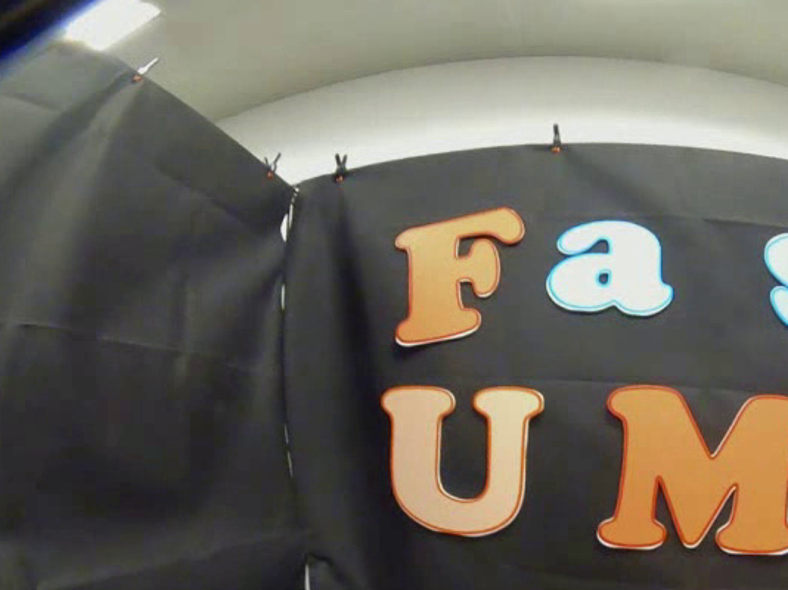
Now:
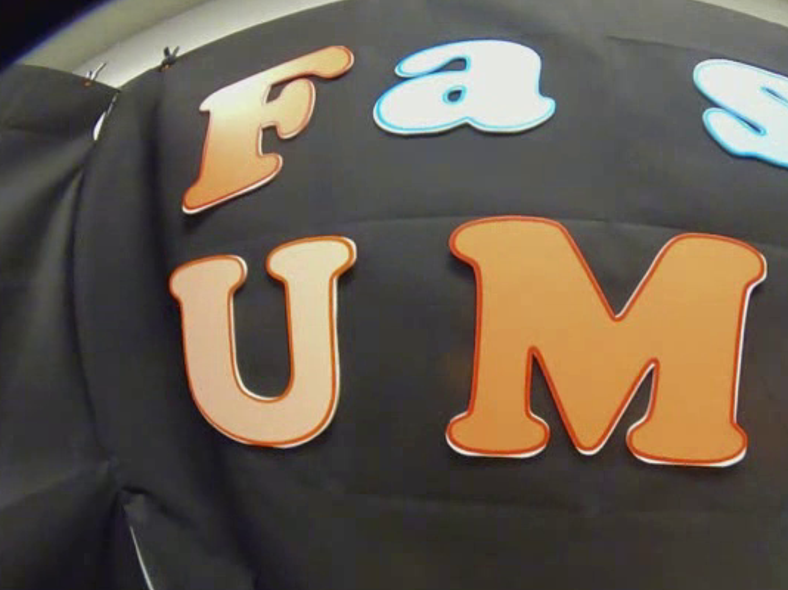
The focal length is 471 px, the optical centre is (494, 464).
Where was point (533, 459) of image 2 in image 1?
[653, 550]
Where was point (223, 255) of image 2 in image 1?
[435, 387]
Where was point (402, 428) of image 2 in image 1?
[559, 525]
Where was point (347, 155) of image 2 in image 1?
[529, 319]
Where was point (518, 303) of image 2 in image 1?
[650, 446]
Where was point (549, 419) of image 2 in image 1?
[666, 524]
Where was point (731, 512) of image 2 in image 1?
[787, 587]
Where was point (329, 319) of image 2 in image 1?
[521, 448]
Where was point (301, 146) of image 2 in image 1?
[493, 305]
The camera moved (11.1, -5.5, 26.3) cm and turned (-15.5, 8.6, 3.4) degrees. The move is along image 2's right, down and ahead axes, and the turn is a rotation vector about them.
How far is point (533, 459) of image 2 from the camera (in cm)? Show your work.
Match in image 1: (653, 550)
Lens distortion: too large to triangulate
Depth: about 55.5 cm
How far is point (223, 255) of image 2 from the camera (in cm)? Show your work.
Match in image 1: (435, 387)
Lens distortion: too large to triangulate
Depth: about 51.0 cm
